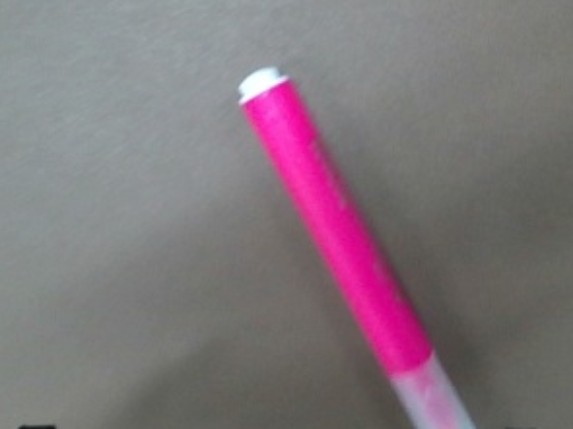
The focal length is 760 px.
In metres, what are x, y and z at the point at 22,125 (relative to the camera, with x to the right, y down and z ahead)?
(-0.072, -0.025, 0.208)

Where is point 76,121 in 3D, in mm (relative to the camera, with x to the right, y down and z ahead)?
(-57, -26, 208)

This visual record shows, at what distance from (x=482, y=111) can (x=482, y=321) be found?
0.060 m

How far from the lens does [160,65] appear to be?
206 millimetres

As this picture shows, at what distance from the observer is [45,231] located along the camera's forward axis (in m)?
0.212

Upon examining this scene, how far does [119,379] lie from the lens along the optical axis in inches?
8.53

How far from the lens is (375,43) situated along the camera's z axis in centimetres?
20.6

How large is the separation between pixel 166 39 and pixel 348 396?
0.113 m

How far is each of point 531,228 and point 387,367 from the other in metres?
0.057

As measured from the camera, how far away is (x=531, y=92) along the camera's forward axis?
20.7 cm

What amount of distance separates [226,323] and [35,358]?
0.053m

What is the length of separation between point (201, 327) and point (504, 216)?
0.091 m

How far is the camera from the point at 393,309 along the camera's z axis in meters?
0.210

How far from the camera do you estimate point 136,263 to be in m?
0.213

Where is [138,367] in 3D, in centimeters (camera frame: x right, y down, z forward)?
(-4.1, 4.3, 21.6)

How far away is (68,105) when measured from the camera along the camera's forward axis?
207mm

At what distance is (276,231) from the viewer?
21.2 centimetres

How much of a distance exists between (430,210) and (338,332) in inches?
1.70
